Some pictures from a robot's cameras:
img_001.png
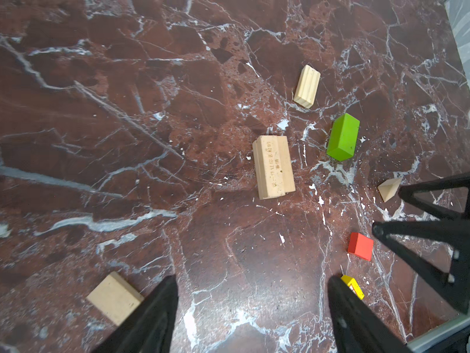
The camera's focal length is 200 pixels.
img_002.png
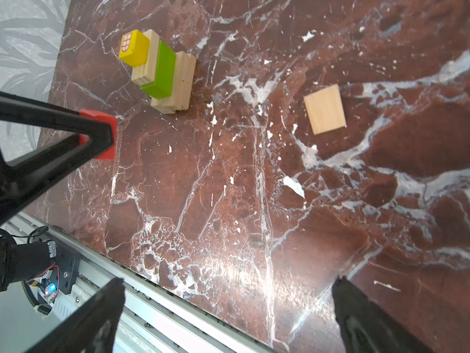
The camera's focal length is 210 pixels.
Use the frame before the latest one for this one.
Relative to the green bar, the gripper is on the left.
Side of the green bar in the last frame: left.
